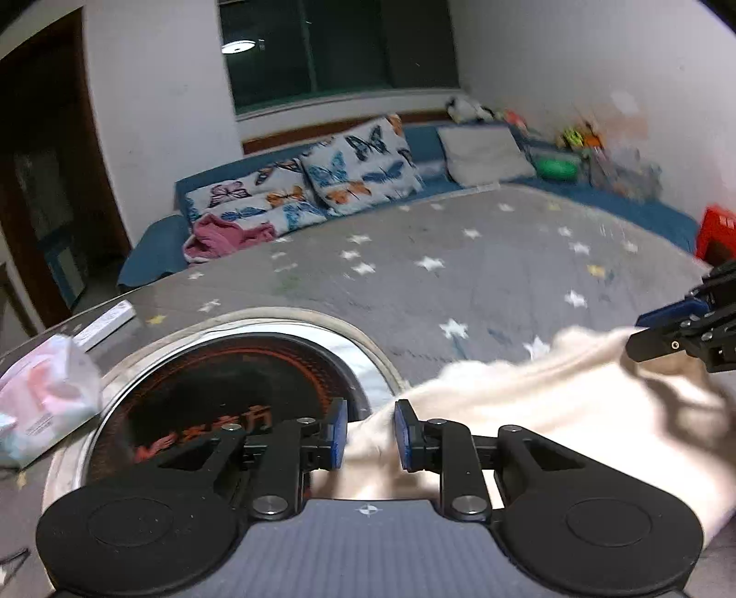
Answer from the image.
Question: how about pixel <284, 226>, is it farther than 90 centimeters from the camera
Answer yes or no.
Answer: yes

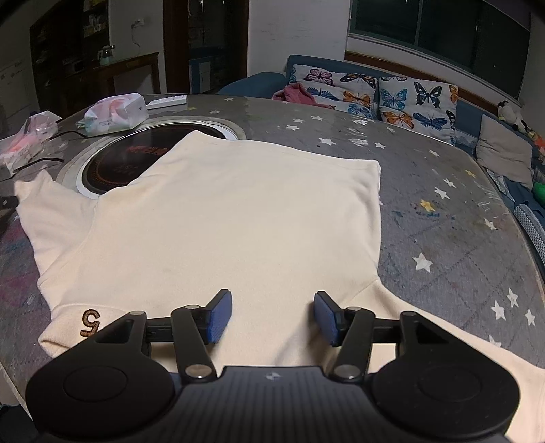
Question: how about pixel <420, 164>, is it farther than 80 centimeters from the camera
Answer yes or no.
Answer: no

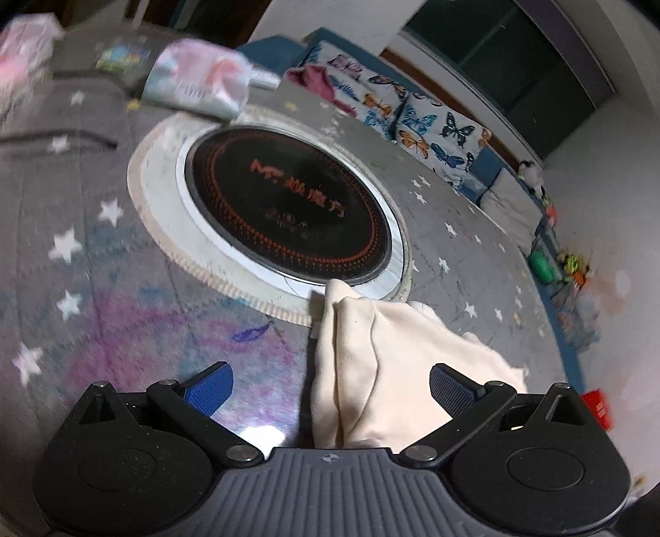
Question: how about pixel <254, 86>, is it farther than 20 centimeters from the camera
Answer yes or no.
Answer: yes

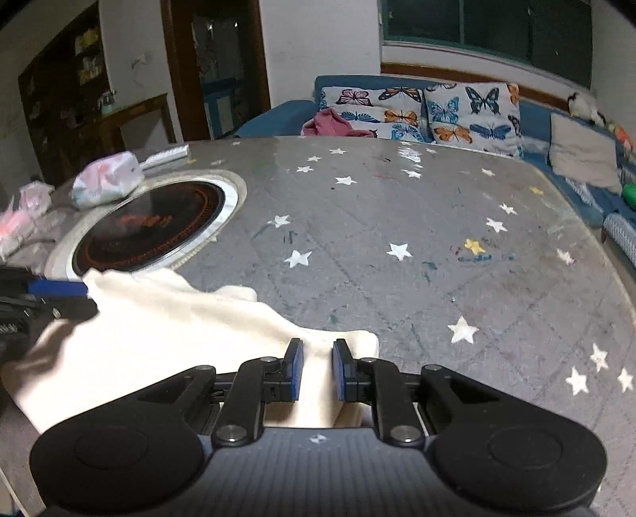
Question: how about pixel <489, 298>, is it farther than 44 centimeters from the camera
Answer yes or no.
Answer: no

